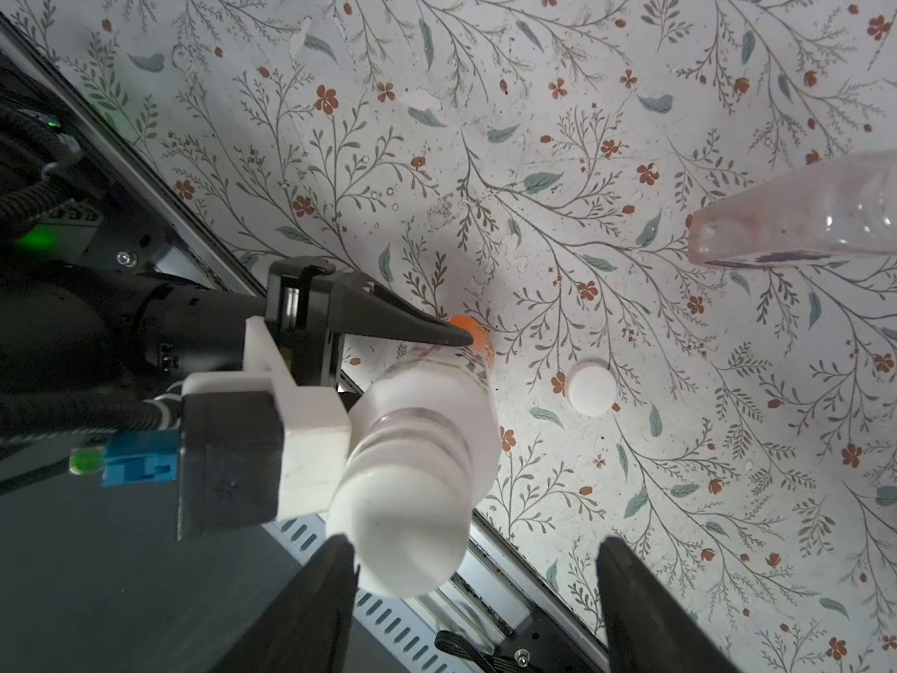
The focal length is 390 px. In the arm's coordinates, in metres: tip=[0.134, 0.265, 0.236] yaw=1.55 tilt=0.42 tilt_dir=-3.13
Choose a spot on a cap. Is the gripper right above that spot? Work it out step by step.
Cap: at (399, 536)
Where the gripper would land: (478, 540)
Offset right in the picture ≈ -0.021 m
Offset up in the picture ≈ 0.003 m
Picture right, in the arm's axes = (cos(yaw), sin(yaw)) = (cos(1.55), sin(1.55)) = (0.021, 1.000)
Picture up, in the arm's axes = (-sin(yaw), cos(yaw)) = (-1.000, 0.021)
Move = offset right · picture right + offset up · picture up = -0.021 · (0.021, 1.000) + 0.003 · (-1.000, 0.021) = (-0.003, -0.021) m
Target = tip + move = (0.134, 0.265) + (-0.003, -0.021) = (0.131, 0.244) m
Length of the move = √((-0.003)² + (-0.021)²) = 0.021 m
Lined up (within 0.02 m)? 0.021 ≥ 0.02, so no
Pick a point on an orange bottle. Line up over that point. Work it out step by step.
Orange bottle: at (429, 416)
Where the gripper would land: (478, 540)
Offset right in the picture ≈ -0.017 m
Offset up in the picture ≈ 0.026 m
Picture right, in the arm's axes = (cos(yaw), sin(yaw)) = (cos(1.55), sin(1.55)) = (0.021, 1.000)
Picture up, in the arm's axes = (-sin(yaw), cos(yaw)) = (-1.000, 0.021)
Move = offset right · picture right + offset up · picture up = -0.017 · (0.021, 1.000) + 0.026 · (-1.000, 0.021) = (-0.026, -0.016) m
Target = tip + move = (0.134, 0.265) + (-0.026, -0.016) = (0.108, 0.249) m
Length of the move = √((-0.026)² + (-0.016)²) = 0.031 m
Lined up to begin with (within 0.02 m)? 0.031 ≥ 0.02, so no
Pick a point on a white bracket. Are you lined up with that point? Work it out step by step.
White bracket: at (310, 421)
Where the gripper would land: (478, 540)
Offset right in the picture ≈ -0.053 m
Offset up in the picture ≈ 0.026 m
Picture right, in the arm's axes = (cos(yaw), sin(yaw)) = (cos(1.55), sin(1.55)) = (0.021, 1.000)
Picture up, in the arm's axes = (-sin(yaw), cos(yaw)) = (-1.000, 0.021)
Move = offset right · picture right + offset up · picture up = -0.053 · (0.021, 1.000) + 0.026 · (-1.000, 0.021) = (-0.027, -0.052) m
Target = tip + move = (0.134, 0.265) + (-0.027, -0.052) = (0.107, 0.213) m
Length of the move = √((-0.027)² + (-0.052)²) = 0.059 m
Lined up (within 0.02 m)? 0.059 ≥ 0.02, so no
